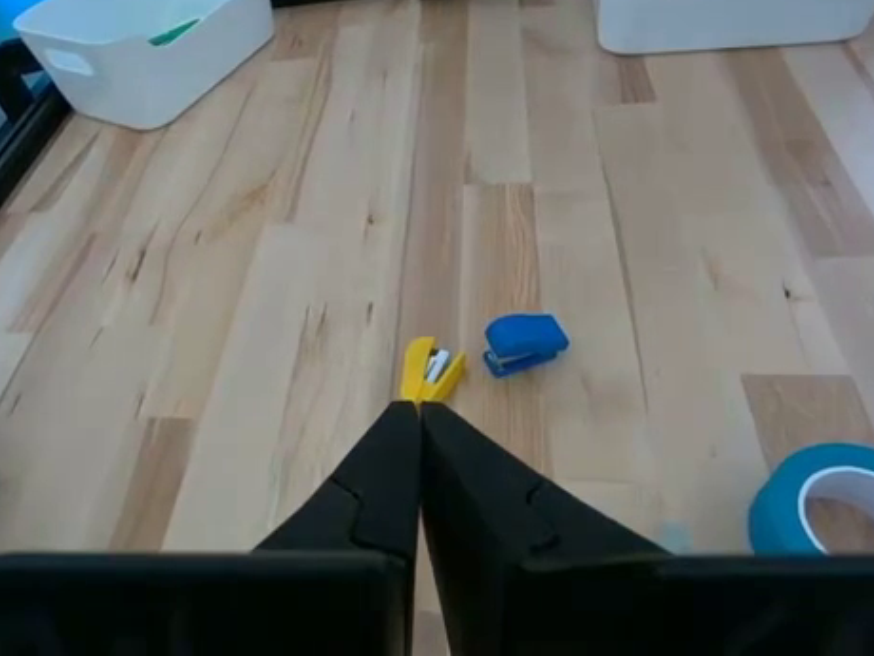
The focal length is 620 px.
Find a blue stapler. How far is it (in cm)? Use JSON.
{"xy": [525, 335], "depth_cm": 29.6}
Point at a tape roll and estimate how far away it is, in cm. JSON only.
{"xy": [850, 474], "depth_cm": 23.1}
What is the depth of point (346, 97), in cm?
49.7
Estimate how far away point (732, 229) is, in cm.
34.5
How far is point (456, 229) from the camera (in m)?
0.381
